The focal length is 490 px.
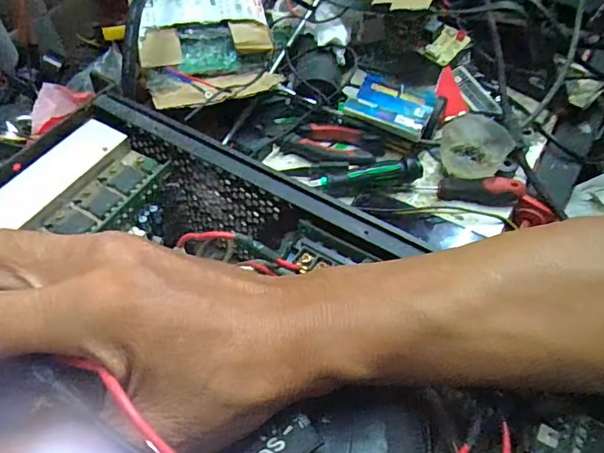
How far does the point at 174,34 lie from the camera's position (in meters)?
0.474

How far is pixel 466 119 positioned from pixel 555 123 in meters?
0.108

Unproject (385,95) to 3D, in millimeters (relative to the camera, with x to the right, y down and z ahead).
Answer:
(87, -137, 507)

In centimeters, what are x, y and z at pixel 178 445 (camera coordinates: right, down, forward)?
(-4.4, 7.9, 17.5)

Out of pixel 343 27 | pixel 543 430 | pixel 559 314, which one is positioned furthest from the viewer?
pixel 343 27

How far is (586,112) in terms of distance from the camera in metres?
0.550

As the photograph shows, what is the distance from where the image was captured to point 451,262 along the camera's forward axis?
224 mm

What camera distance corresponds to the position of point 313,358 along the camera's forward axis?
7.54 inches

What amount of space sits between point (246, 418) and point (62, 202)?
0.198 metres

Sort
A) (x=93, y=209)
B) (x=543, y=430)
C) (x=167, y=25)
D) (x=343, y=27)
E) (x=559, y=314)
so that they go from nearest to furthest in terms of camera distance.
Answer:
(x=559, y=314)
(x=543, y=430)
(x=93, y=209)
(x=167, y=25)
(x=343, y=27)

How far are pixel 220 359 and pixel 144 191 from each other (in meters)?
0.169

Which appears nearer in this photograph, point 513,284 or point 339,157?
point 513,284

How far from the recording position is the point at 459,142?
1.632 ft

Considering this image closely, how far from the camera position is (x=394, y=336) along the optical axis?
0.195 m

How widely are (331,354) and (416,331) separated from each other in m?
0.036

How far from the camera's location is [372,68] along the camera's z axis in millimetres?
589

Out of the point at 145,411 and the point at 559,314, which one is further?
the point at 559,314

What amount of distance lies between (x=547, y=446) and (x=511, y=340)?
0.086 meters

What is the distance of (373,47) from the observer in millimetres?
577

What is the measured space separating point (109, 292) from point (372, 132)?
1.228ft

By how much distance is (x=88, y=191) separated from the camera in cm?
31.4

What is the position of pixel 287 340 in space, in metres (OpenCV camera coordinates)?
(-0.006, 0.045, 0.191)

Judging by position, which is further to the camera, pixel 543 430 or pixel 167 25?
pixel 167 25
